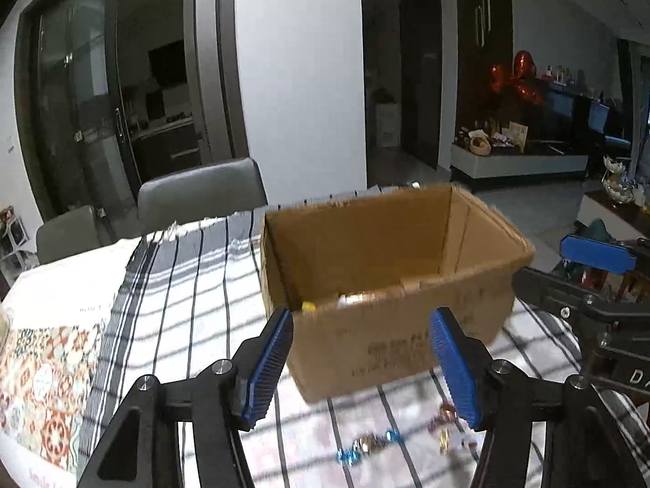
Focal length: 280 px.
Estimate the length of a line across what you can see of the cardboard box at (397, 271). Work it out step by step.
Actual size ≈ 20.6 cm
Edge pixels: (377, 192), (424, 372)
Size in pixels = √((424 - 377)² + (372 - 192)²) = 186 px
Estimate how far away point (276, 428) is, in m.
0.232
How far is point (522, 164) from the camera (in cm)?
225.1
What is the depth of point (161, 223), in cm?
59.1
